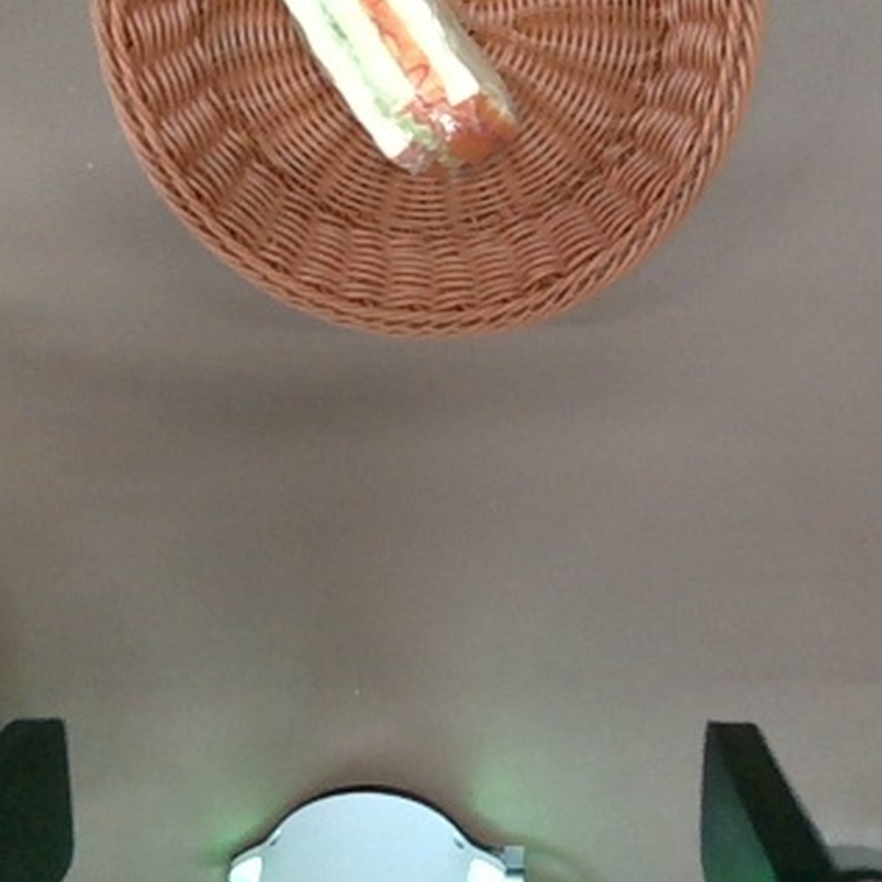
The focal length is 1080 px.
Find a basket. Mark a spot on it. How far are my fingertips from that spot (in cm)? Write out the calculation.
Where the fingertips would meet: at (394, 738), depth ≈ 16.3 cm
Basket: at (204, 157), depth ≈ 51.6 cm
Ahead = object depth - fingertip depth = 51.6 - 16.3 = 35.3 cm
Right of the fingertips ≈ -11.7 cm
Down from the fingertips ≈ -16.5 cm
Total distance = sqrt(ahead^2 + right^2 + down^2) = sqrt(35.3^2 + (-11.7)^2 + (-16.5)^2) = 40.7 cm
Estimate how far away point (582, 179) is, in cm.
53.9
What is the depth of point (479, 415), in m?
0.611
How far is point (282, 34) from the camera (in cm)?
51.5
